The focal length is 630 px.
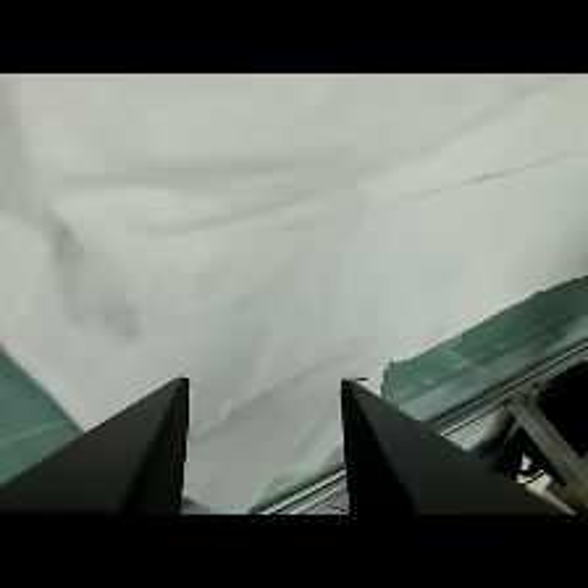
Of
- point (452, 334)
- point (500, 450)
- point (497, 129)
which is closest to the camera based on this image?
point (497, 129)

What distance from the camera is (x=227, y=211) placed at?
0.305m

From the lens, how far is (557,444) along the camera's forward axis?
66.3 cm

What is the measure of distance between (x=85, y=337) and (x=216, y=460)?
0.562 ft

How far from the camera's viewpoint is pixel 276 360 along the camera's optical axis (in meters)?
0.408

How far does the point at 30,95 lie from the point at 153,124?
5.1cm

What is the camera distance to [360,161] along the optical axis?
34.1 cm

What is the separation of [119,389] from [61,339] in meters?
0.055

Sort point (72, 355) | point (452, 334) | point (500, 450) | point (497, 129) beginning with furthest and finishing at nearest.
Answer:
point (500, 450)
point (452, 334)
point (497, 129)
point (72, 355)

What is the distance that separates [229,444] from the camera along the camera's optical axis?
0.434m

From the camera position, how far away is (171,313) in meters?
0.326

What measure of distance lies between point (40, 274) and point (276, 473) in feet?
0.948

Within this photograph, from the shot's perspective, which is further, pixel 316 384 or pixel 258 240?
pixel 316 384

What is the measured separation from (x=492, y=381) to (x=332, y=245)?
0.378 metres

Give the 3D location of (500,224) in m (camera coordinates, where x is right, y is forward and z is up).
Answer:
(0.172, 0.479, 0.061)

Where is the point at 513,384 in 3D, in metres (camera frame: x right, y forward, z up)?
(0.265, 0.695, -0.089)

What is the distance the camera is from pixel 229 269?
0.331 m

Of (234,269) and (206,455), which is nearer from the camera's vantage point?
(234,269)

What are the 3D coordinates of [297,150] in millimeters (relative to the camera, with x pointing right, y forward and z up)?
(12, 309, 75)

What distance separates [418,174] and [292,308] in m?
0.111

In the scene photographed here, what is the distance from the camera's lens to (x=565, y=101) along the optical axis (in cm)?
42.7

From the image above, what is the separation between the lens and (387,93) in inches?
12.63

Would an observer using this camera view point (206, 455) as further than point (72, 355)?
Yes
